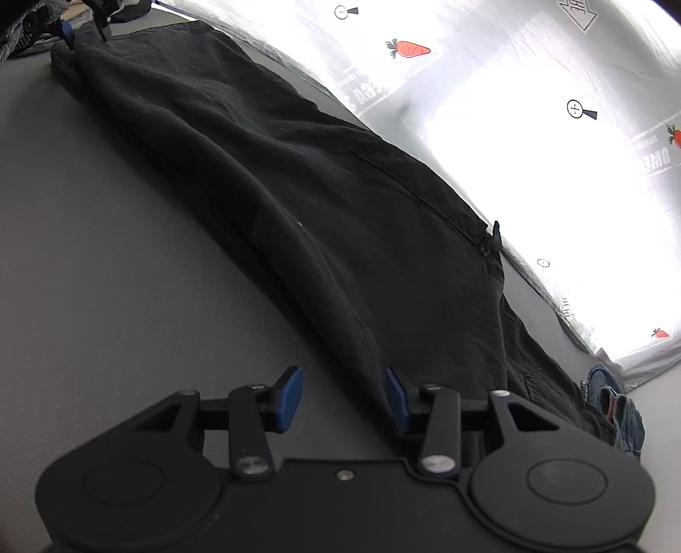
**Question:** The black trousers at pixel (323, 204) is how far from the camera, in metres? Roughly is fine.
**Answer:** 0.26

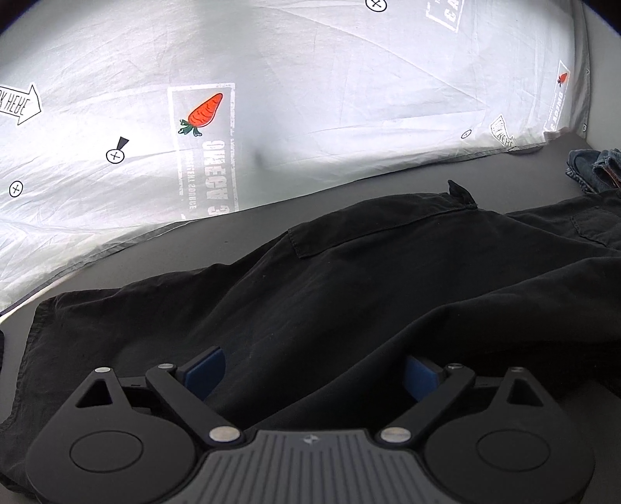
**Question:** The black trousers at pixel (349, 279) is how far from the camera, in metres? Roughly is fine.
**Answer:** 0.22

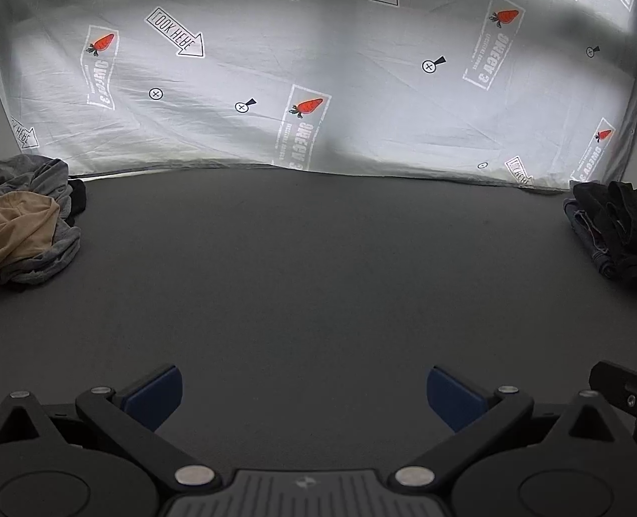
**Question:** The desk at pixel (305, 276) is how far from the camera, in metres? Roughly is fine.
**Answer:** 0.54

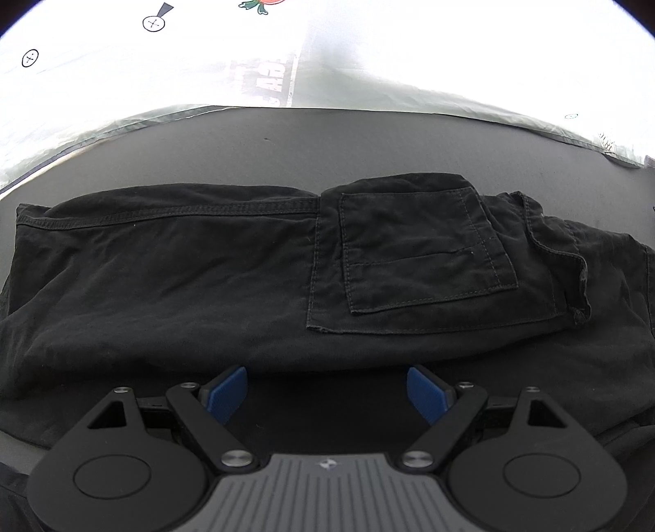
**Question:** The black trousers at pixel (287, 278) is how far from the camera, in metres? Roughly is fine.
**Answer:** 0.20

